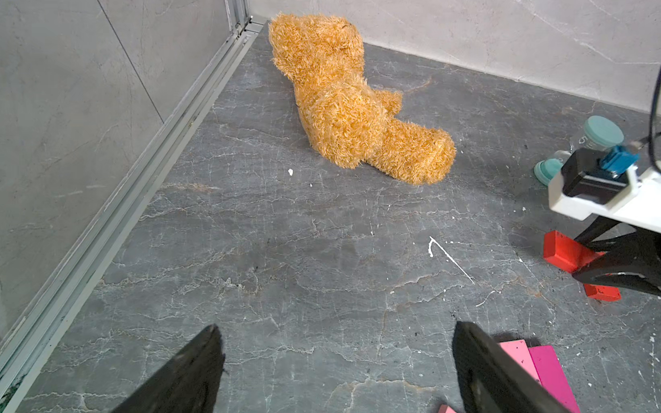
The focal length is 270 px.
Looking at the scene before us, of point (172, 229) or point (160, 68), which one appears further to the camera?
point (160, 68)

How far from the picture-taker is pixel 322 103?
222mm

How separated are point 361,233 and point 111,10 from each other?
0.384 m

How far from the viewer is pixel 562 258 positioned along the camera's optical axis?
0.266 m

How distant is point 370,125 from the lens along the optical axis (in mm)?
224

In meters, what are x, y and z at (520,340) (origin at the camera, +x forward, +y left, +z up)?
(0.276, -0.196, -0.129)

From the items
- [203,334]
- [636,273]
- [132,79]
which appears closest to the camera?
[203,334]

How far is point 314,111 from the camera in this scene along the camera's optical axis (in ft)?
0.758

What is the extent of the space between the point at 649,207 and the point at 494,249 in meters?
0.158

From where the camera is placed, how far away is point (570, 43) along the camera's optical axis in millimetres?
456

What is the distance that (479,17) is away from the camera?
1.503 ft

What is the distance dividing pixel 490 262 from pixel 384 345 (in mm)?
165

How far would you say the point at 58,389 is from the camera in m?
0.245

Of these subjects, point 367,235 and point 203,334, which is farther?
point 367,235

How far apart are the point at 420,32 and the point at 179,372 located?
23.35 inches

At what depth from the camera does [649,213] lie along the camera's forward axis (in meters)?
0.190

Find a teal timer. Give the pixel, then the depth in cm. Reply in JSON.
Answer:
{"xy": [600, 135], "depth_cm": 31.3}

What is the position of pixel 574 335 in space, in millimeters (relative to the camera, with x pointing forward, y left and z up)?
(298, -273, -134)
